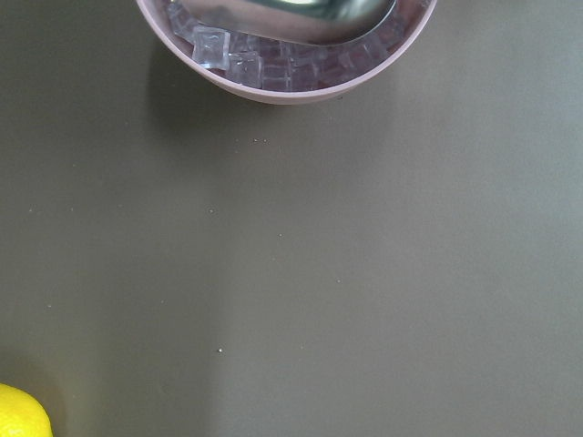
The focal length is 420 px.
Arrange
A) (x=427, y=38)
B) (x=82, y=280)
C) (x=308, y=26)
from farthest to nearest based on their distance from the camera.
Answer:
(x=427, y=38) → (x=82, y=280) → (x=308, y=26)

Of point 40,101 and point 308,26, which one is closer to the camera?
point 308,26

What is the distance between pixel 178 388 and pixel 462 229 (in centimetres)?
26.7

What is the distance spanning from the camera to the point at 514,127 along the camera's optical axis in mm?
362

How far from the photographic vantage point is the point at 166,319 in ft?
1.116

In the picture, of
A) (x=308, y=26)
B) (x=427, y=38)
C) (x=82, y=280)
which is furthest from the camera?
(x=427, y=38)

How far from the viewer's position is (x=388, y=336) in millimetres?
347

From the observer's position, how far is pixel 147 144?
346 millimetres

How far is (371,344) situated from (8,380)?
291mm

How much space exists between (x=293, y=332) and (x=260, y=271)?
0.187ft

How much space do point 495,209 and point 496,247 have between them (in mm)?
32

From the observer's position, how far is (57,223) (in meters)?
0.339

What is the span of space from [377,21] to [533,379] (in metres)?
0.311

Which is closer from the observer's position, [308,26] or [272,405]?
[308,26]

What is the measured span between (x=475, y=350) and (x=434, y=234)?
0.336ft

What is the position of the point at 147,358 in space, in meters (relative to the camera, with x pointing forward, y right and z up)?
(0.338, -0.117, -0.113)

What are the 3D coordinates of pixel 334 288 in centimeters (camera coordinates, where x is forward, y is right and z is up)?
(34.7, 3.5, -5.9)

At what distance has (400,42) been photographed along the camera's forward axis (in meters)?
0.278

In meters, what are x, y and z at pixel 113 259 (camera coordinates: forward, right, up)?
(0.340, -0.145, -0.035)

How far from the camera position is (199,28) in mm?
279

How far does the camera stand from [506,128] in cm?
36.1

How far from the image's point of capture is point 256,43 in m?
0.290
